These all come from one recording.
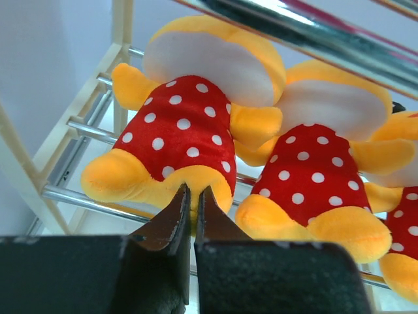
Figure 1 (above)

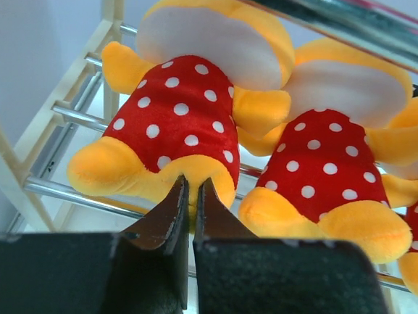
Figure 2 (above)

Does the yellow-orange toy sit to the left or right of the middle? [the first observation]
Right
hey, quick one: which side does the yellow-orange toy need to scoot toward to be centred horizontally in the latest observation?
Left
